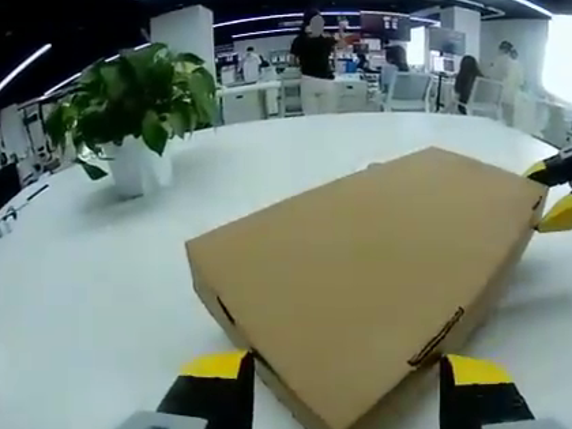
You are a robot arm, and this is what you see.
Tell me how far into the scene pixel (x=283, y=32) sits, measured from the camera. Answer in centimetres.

564.0 cm

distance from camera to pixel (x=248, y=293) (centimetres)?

13.3 cm

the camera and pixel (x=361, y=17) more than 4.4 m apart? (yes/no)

no

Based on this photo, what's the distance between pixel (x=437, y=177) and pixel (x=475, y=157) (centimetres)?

44.1 cm

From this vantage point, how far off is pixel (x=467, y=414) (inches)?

2.1 in

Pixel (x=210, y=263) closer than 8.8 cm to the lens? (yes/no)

no

